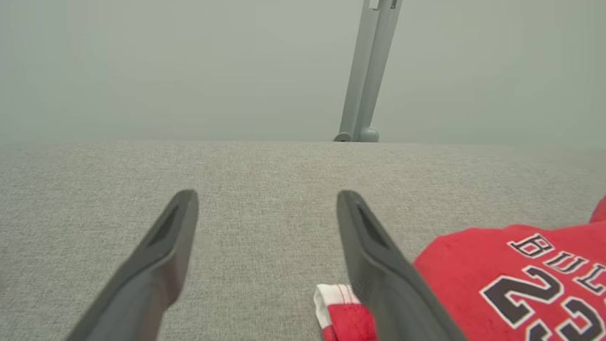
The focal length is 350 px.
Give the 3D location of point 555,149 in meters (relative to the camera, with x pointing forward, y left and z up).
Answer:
(0.447, -0.295, 0.024)

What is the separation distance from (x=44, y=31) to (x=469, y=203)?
25.23 inches

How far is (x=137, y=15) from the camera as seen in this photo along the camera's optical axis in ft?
1.752

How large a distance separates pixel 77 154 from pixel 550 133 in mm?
892

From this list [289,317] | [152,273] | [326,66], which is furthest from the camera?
[326,66]

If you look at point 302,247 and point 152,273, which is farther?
point 302,247

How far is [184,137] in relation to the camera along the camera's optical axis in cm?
65.4

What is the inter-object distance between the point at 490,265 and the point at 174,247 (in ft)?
0.434

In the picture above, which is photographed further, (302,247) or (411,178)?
(411,178)

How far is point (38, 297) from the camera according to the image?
6.76 inches

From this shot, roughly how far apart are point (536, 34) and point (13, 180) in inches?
32.48

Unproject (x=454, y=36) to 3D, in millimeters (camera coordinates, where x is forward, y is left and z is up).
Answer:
(664, -265, 238)

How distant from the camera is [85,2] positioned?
0.508 m

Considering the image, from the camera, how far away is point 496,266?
0.499 ft

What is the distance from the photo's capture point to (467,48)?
0.679 meters

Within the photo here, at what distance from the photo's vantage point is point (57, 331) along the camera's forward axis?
15.8 cm

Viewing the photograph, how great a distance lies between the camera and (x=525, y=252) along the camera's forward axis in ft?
0.522
